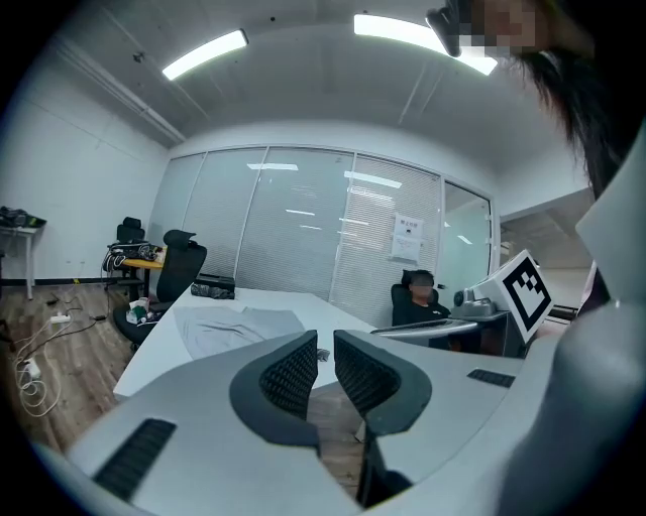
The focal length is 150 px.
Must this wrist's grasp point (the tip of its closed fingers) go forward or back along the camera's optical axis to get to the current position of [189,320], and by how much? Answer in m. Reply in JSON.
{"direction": "forward", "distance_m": 0.328}

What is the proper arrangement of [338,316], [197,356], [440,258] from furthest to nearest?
[440,258]
[338,316]
[197,356]

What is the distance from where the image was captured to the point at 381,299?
145.5 centimetres

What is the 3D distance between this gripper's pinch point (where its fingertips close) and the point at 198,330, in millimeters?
571

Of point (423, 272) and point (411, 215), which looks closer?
point (423, 272)

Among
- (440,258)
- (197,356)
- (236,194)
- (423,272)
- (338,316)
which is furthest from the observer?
(236,194)

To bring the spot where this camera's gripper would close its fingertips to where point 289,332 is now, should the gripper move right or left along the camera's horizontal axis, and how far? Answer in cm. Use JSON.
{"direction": "left", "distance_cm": 15.4}

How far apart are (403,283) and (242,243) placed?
1.690 meters

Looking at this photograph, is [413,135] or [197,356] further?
[413,135]

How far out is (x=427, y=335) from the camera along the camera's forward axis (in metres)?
0.110

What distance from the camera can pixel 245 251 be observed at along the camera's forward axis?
1566 millimetres

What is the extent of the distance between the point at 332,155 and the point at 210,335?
190.7cm

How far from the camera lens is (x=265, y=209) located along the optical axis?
1.576 m

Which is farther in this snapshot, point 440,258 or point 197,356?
point 440,258

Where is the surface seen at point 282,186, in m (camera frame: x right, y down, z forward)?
(-0.469, -0.788, 1.578)

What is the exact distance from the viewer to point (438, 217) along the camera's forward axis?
1.460 meters

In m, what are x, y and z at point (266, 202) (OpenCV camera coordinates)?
(-0.636, -0.617, 1.580)

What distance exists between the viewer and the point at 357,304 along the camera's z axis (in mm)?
1465

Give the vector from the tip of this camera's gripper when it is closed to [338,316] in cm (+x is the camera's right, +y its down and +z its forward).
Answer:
(8.0, 31.2, 78.1)

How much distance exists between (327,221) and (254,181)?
1.007 metres

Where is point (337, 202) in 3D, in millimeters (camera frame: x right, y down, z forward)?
(140, -578, 1530)

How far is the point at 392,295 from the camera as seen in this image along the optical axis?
49.54 inches

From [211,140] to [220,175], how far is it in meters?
0.789

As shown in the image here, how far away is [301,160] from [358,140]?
75.5 centimetres

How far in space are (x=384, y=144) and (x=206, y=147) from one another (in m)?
2.533

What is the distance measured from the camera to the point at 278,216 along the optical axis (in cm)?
156.2

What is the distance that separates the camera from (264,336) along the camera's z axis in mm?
509
